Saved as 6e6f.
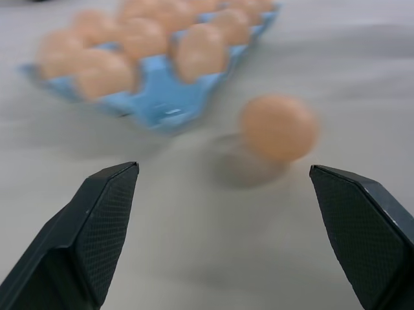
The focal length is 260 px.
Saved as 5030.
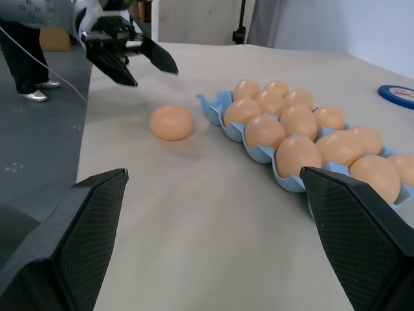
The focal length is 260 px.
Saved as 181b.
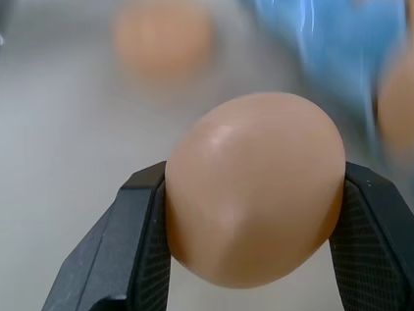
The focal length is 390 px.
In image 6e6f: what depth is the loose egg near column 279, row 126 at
14.3 cm
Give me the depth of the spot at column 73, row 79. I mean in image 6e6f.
17.5 cm
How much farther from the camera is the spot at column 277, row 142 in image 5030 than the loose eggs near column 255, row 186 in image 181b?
18.6 cm
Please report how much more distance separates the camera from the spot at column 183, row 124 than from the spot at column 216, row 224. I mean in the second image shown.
8.1 cm
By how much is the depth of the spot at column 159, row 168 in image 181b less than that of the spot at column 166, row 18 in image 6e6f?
12.8 cm
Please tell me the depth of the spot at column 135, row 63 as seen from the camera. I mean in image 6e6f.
18.5 cm
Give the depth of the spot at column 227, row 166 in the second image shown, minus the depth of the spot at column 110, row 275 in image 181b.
21.2 cm
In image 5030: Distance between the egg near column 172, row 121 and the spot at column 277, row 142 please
11.4 cm
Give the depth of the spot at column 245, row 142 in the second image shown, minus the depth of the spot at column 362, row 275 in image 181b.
20.6 cm
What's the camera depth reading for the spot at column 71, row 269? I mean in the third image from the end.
5.7 cm
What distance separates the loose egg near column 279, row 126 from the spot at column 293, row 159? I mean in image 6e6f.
2.0 cm
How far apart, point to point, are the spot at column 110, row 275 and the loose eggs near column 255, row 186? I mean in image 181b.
2.9 cm
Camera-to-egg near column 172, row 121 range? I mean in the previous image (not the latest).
28.1 cm
